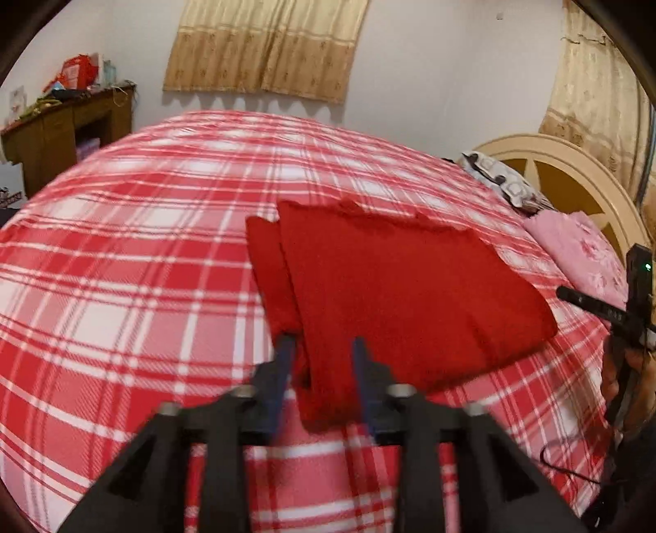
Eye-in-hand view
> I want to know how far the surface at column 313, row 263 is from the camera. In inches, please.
8.5 inches
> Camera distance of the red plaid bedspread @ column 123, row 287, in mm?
178 millimetres
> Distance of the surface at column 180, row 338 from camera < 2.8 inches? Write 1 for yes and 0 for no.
0
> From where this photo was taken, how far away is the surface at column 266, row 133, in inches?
26.7 inches
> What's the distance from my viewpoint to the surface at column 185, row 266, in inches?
8.6 inches
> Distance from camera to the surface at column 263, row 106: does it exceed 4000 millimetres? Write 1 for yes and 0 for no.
0
